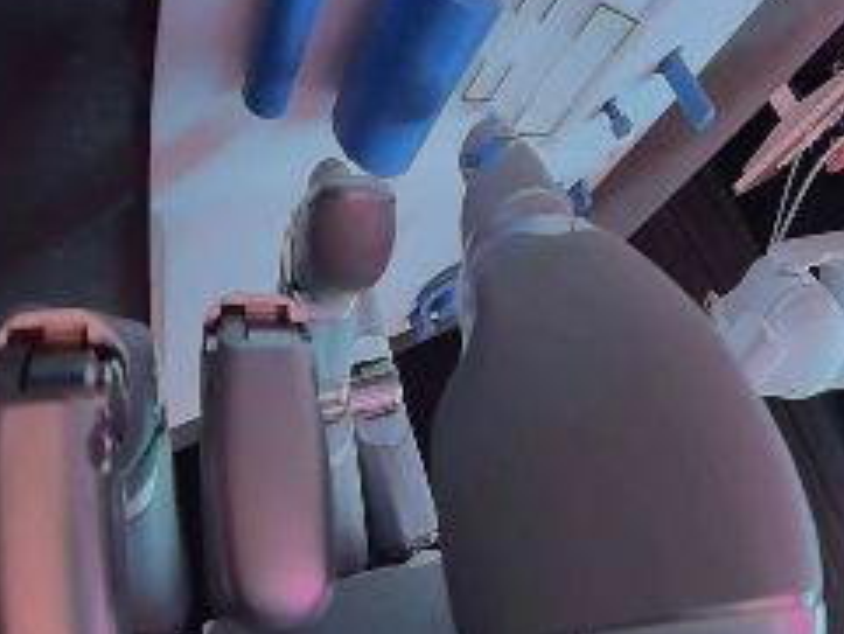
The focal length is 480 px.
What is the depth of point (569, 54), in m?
0.190
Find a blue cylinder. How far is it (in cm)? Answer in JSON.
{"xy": [436, 8], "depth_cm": 11.1}
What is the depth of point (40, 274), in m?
0.135
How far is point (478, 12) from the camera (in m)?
0.113
